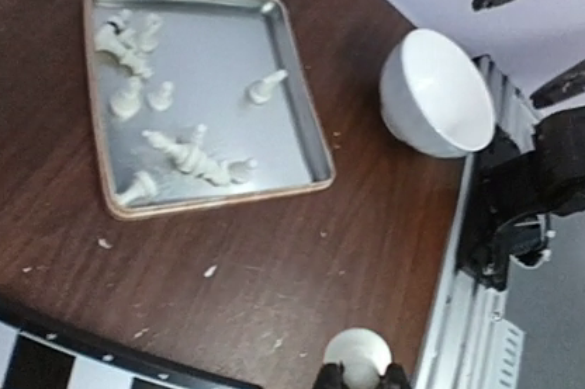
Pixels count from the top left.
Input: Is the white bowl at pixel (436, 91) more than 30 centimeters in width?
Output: no
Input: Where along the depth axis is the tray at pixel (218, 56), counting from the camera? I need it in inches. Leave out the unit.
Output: 13.6
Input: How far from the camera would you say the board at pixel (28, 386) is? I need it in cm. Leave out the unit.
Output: 17.2
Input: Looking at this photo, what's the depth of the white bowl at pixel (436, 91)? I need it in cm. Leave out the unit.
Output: 44.5
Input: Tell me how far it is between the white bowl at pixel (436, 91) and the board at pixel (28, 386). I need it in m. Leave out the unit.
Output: 0.398
